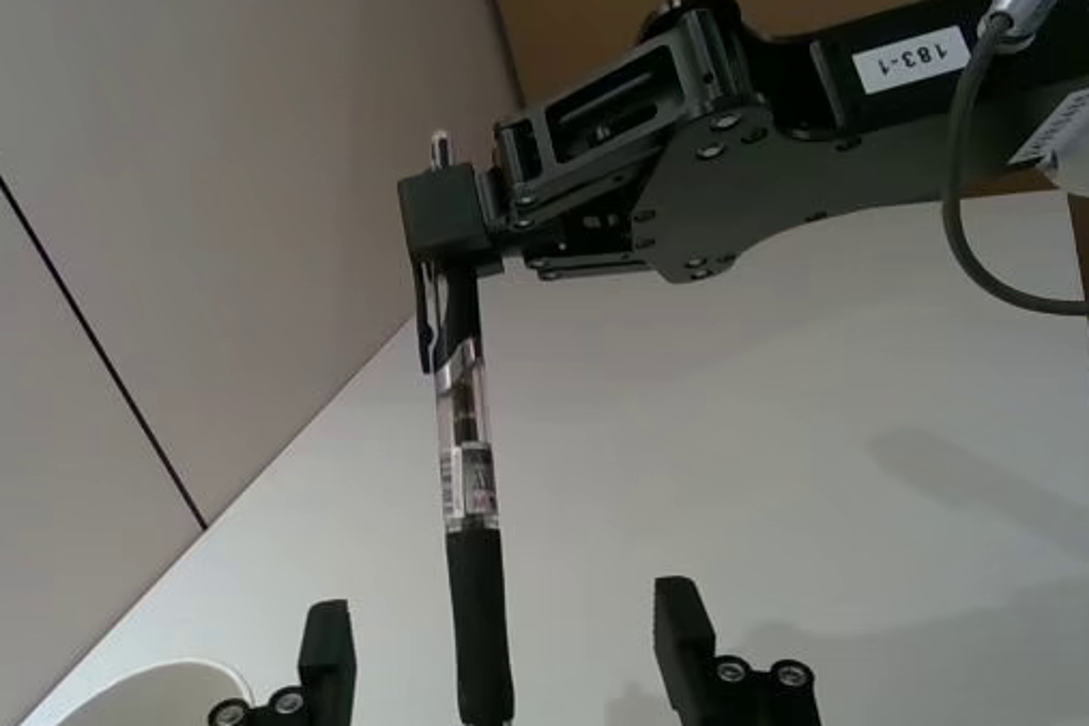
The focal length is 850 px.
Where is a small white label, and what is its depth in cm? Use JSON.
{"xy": [918, 59], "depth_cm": 16.6}
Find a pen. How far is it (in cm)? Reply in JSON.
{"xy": [458, 364], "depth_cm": 18.8}
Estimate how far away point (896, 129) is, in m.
0.166
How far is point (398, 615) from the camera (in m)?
0.447
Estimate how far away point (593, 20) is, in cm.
82.6
